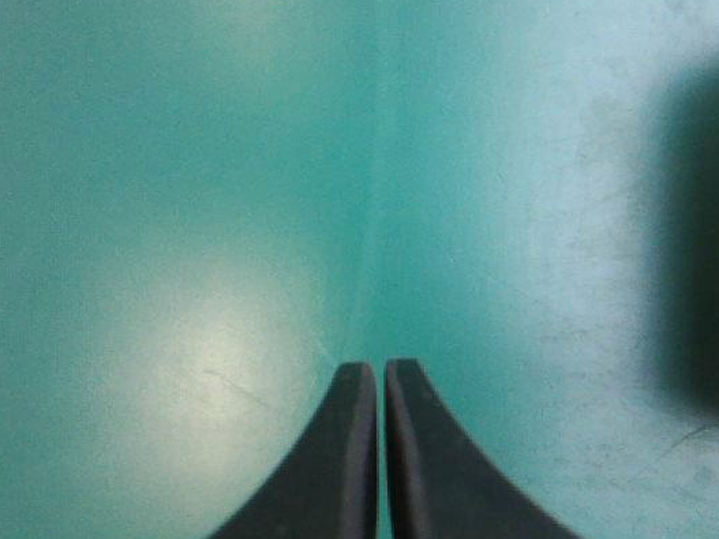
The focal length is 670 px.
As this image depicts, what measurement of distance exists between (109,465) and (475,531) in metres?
0.272

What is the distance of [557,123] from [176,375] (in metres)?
0.197

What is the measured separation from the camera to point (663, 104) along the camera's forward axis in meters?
0.272

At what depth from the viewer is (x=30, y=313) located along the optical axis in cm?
31.6

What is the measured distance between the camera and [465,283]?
0.922 feet

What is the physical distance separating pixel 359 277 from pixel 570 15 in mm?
143

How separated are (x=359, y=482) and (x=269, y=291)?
0.219 metres

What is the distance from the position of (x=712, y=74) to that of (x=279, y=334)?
8.23 inches

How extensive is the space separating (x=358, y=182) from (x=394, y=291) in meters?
0.050

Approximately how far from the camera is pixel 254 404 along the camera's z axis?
295 mm

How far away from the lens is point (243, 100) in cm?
30.3

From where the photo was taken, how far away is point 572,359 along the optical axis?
0.272m

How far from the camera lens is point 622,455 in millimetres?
268

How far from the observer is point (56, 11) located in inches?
12.74

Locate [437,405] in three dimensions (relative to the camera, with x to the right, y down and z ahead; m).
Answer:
(0.011, 0.020, 0.099)

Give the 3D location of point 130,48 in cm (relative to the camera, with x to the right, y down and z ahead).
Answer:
(-10.7, -10.4, 31.5)

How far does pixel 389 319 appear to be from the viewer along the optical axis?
28.6 cm

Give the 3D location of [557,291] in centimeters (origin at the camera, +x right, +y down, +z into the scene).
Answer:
(8.0, 0.9, 27.4)
